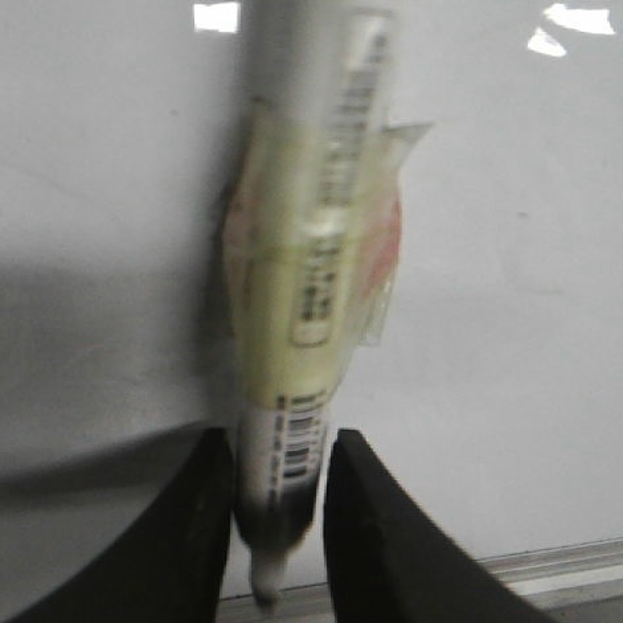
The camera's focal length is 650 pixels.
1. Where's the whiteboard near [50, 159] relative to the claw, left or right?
Left
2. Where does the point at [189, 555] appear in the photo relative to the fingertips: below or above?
Below
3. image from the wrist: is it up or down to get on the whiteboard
Up
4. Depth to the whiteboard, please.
9.6 cm
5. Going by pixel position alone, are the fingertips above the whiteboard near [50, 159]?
No
